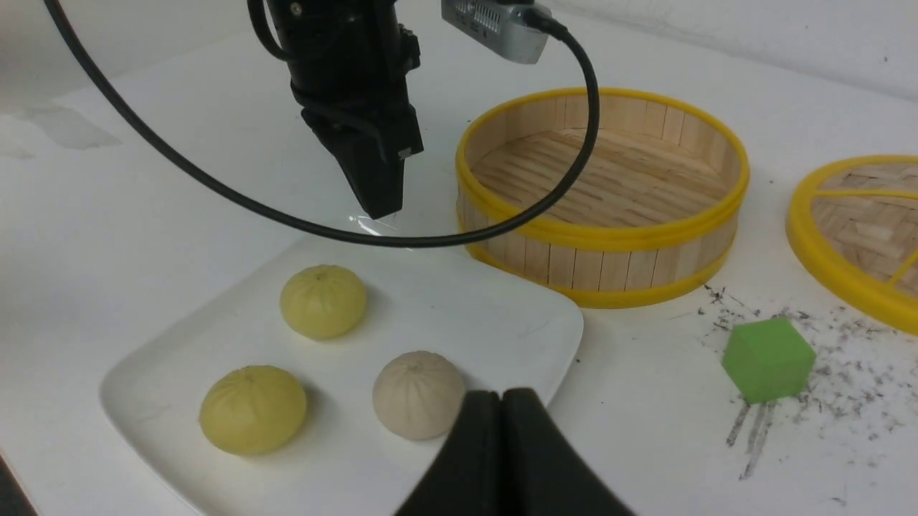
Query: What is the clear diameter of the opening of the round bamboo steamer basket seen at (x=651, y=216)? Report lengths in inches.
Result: 8.2 inches
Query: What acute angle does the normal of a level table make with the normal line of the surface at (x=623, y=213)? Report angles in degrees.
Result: 1°
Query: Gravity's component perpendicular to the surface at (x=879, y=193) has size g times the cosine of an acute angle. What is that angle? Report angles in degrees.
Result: 14°
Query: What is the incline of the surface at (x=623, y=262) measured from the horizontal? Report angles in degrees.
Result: 88°
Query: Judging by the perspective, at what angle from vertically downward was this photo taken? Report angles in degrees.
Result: 51°
